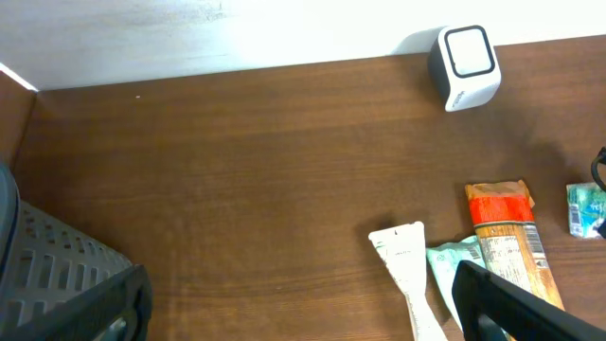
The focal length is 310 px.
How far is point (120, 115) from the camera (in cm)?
58.6
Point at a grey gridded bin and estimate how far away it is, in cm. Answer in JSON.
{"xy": [58, 261], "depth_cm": 27.9}
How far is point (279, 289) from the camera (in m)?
0.446
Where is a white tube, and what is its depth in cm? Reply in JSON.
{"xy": [399, 242], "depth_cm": 43.6}
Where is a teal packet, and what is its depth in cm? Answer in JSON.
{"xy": [585, 193], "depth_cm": 43.4}
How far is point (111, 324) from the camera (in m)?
0.077
